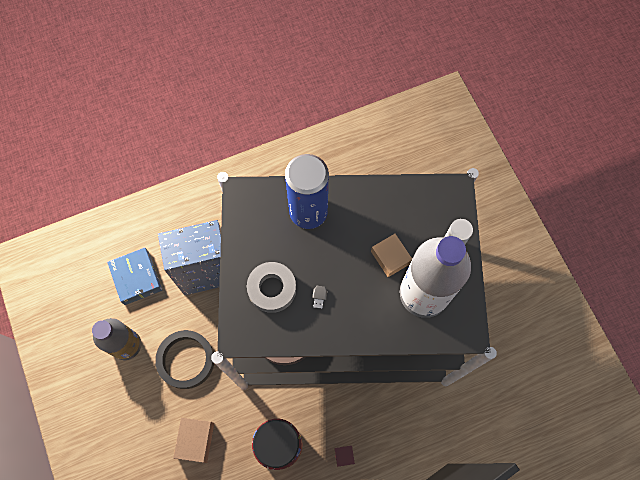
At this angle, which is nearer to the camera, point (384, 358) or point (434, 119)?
point (384, 358)

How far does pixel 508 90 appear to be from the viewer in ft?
6.804

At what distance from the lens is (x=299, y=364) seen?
1.029 meters

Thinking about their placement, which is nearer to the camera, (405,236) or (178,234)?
(405,236)

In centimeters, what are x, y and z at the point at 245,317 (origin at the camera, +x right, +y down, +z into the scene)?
(-9.9, 10.3, 89.0)

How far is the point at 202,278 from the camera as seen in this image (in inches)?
45.84

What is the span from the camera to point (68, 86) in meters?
2.075

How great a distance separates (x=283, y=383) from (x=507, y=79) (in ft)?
4.405

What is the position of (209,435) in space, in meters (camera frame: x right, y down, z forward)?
(-0.186, 0.328, 1.130)

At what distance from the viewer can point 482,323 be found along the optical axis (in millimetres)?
889

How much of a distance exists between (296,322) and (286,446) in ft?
0.899

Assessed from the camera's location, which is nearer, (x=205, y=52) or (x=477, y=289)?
(x=477, y=289)

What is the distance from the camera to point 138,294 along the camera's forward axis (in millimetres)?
1206

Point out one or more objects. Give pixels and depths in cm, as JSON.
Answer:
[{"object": "block", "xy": [391, 255], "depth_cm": 89.6}, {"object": "bottle", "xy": [116, 339], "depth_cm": 109.4}]

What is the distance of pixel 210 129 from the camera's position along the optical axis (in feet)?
6.659

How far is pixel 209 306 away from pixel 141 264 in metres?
0.145

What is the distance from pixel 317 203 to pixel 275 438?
0.424 metres

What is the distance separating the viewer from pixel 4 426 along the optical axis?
1530mm
